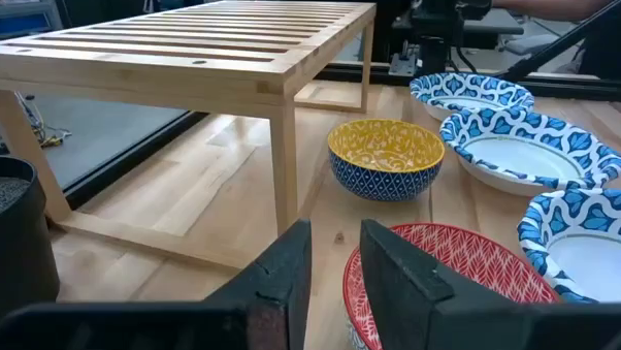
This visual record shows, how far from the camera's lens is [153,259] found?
28.9cm

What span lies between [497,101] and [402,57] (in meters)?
0.295

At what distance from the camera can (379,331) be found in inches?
3.46

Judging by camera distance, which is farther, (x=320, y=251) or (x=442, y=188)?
(x=442, y=188)

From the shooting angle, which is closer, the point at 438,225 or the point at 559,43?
the point at 438,225

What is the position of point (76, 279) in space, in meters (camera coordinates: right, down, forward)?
(-0.194, 0.086, 0.272)

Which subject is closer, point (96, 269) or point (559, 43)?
point (96, 269)

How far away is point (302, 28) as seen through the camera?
29.9 cm

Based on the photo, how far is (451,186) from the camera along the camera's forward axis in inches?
14.93

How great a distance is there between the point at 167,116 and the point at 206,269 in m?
0.370

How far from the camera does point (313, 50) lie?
0.221 m

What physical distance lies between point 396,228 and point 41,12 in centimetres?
311.4

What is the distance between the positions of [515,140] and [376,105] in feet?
0.755

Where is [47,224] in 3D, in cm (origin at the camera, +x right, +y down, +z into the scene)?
(-26.1, 4.9, 32.5)

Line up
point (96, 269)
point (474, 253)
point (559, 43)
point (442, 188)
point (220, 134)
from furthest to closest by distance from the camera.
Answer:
point (559, 43) > point (220, 134) > point (442, 188) > point (96, 269) > point (474, 253)

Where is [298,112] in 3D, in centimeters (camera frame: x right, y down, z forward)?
(-2.1, -10.9, 57.7)

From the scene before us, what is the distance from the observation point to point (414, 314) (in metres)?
0.067

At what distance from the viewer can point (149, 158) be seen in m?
0.444

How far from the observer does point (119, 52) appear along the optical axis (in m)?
0.222

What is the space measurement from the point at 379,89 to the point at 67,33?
0.530m

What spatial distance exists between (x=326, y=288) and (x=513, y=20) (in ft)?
3.779

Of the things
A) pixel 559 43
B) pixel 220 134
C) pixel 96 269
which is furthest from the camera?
pixel 559 43

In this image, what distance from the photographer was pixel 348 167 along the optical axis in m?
0.320
